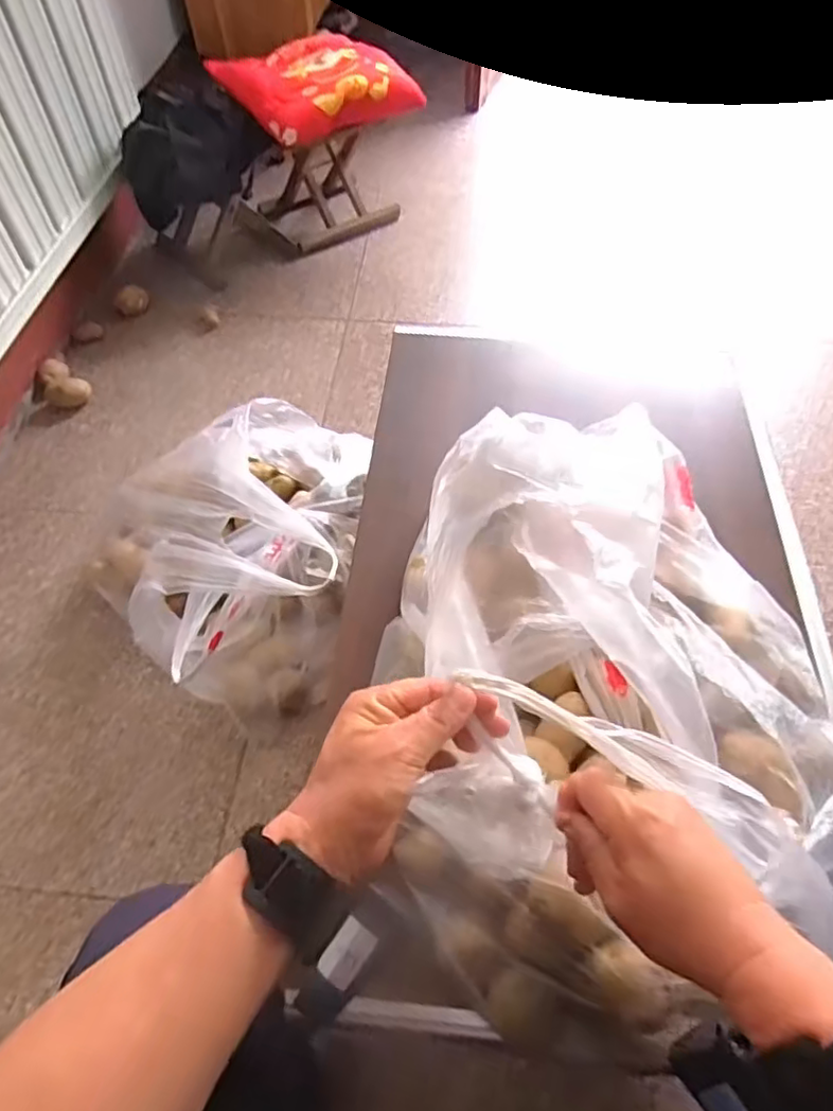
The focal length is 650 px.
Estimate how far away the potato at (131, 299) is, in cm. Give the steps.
Edges: (114, 301), (149, 301)
Actual size: about 7.7 cm
Apparent size = 149 - 114 = 35 px
Distance from the camera = focal length * actual size / apparent size = 650 * 7.7 / 35 = 143.0 cm
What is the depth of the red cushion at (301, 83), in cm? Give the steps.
Edges: (204, 62), (425, 104)
Actual size: about 48.5 cm
Apparent size = sqrt((425 - 204)^2 + (104 - 62)^2) = 225 px
Distance from the camera = focal length * actual size / apparent size = 650 * 48.5 / 225 = 140.1 cm
